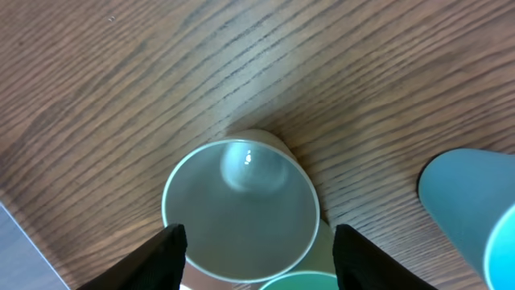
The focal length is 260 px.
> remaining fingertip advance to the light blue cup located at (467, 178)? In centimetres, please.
5.7
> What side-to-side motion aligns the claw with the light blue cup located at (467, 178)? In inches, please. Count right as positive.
4.8
